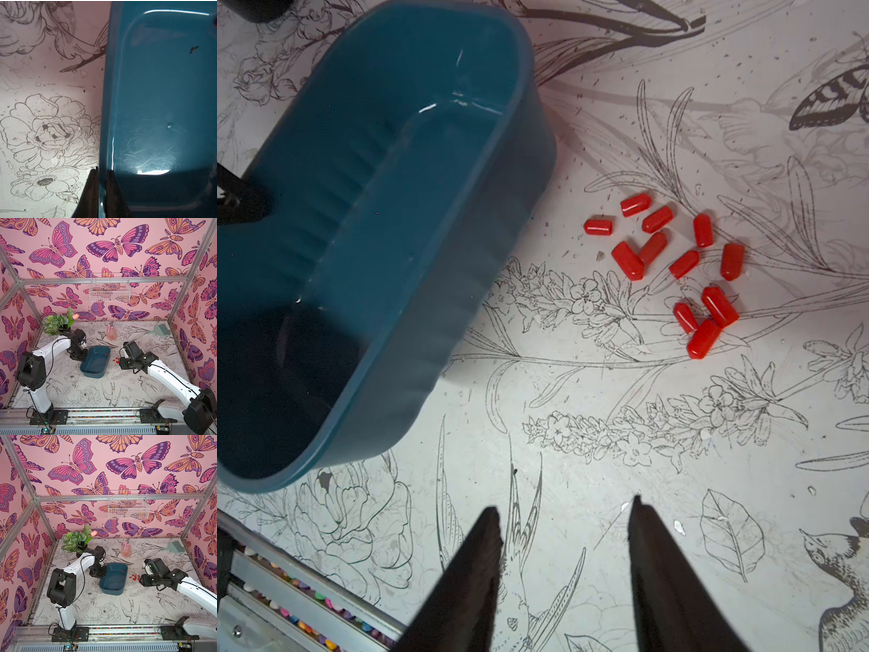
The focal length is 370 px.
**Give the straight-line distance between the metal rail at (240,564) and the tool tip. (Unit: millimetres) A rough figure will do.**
415

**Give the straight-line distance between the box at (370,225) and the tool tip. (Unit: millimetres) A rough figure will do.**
247

